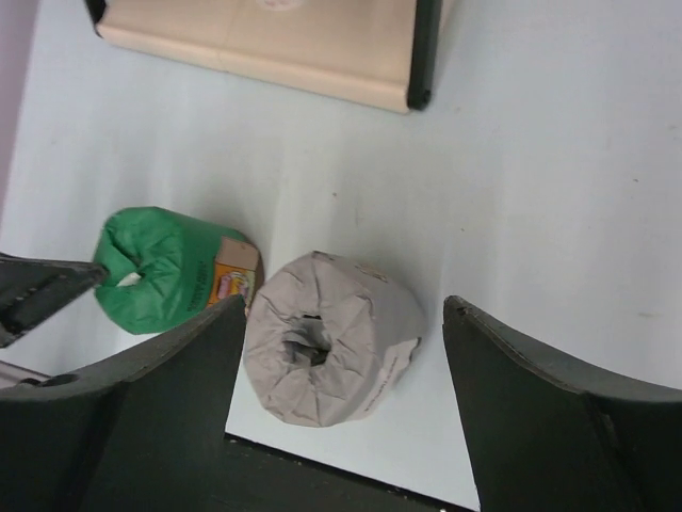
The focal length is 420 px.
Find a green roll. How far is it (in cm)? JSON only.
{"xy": [157, 253], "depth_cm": 32.3}
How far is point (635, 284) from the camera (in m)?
0.288
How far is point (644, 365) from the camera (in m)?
0.280
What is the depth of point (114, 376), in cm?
7.8
